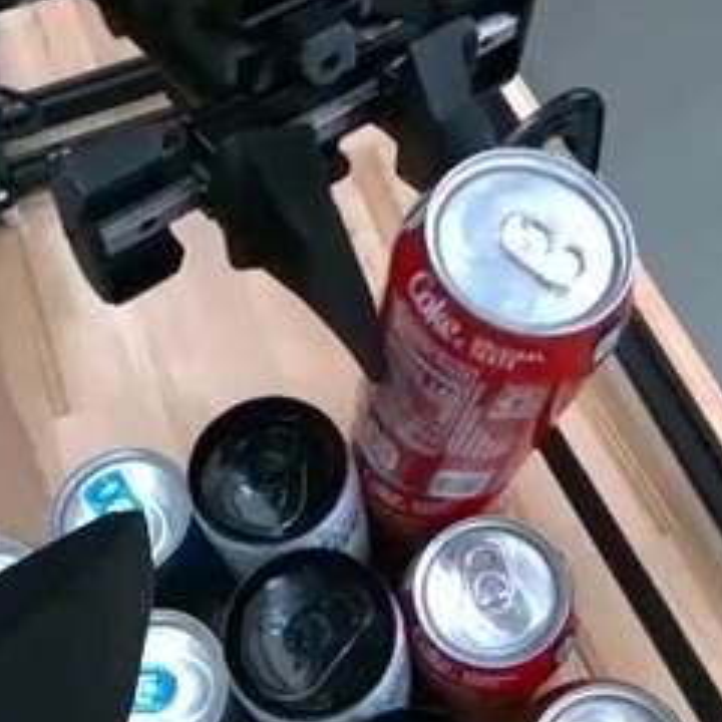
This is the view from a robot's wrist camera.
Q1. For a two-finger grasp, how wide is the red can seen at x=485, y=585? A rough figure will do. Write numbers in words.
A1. Sixty-four millimetres.

